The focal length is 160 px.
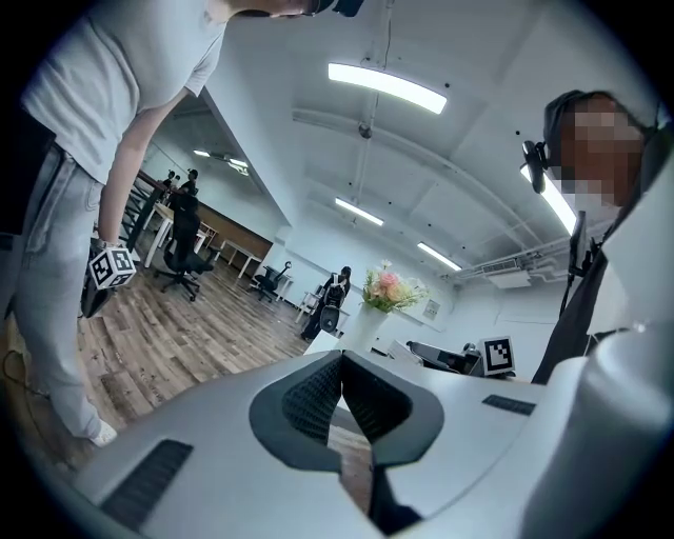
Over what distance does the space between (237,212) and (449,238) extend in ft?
22.336

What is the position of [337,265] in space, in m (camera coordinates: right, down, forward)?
(-0.047, -0.170, 4.859)

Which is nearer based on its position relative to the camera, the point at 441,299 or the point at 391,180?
the point at 391,180

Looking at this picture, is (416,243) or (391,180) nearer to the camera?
(391,180)

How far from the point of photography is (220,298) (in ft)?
7.282

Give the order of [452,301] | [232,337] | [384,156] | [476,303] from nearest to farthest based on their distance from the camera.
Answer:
[232,337] → [384,156] → [476,303] → [452,301]

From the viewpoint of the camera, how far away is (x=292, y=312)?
4.135 metres

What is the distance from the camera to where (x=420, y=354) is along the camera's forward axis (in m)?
0.256

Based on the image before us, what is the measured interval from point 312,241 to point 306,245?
21.5 centimetres

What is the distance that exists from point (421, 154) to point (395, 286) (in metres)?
3.014

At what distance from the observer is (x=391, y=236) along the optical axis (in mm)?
4684

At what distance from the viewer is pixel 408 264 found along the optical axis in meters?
4.803

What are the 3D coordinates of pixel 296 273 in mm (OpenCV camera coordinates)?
(-1328, 58, 4869)

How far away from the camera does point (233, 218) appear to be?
5.011 meters

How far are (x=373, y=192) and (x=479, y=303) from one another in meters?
4.293

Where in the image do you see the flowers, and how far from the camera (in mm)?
(387, 288), 364 mm

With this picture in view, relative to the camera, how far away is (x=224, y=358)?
1.151 metres

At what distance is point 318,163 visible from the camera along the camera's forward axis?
360.5 centimetres
